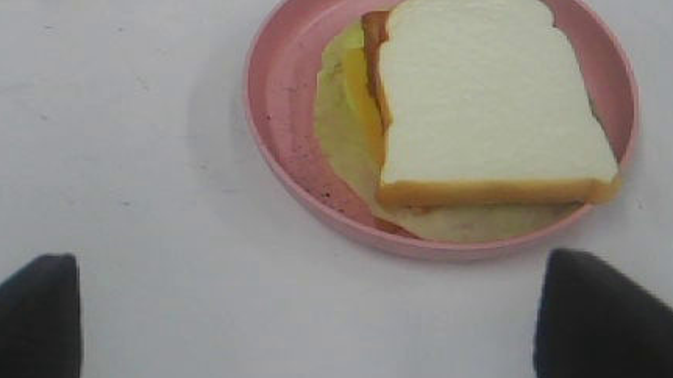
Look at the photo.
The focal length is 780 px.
[request] How distant is the pink plate located at column 283, row 64 from the gripper fingertips? Roughly is fine. Reply in plain English.
[reply] approx 0.35 m
[request] I need the approach-axis distance from the fingertips to the sandwich located at column 456, row 121. Roughly is fine. Reply in plain English.
[reply] Approximately 0.25 m.
[request] How far should you strafe to line up with the sandwich located at column 456, row 121? Roughly is fine. Reply in plain English.
[reply] Roughly 0.08 m right.
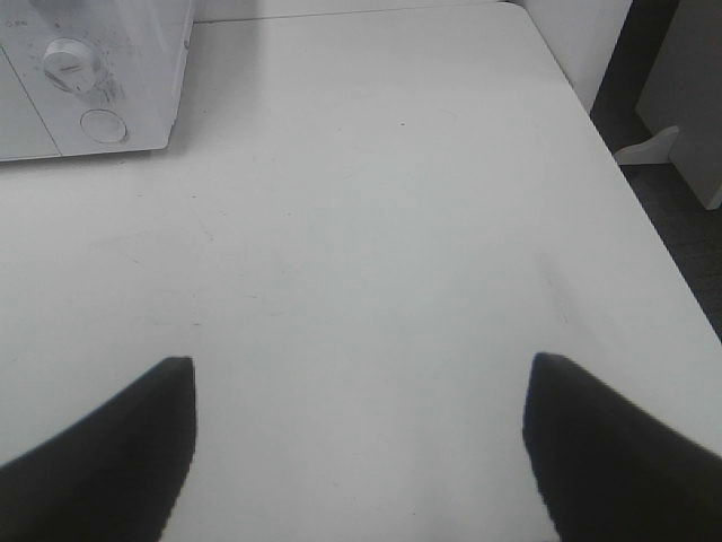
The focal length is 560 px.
[request] How distant is the microwave located at column 91, row 68 from the gripper fingertips? Roughly is fine. Reply in plain English.
[reply] approx 0.40 m
[request] I need the approach-axis distance from the fingertips to the round button located at column 102, row 124. Roughly is fine. Reply in plain English.
[reply] Approximately 0.38 m.
[request] How far should you strafe to line up with the round button located at column 102, row 124? Roughly is fine. Reply in plain English.
[reply] Roughly 0.21 m left.
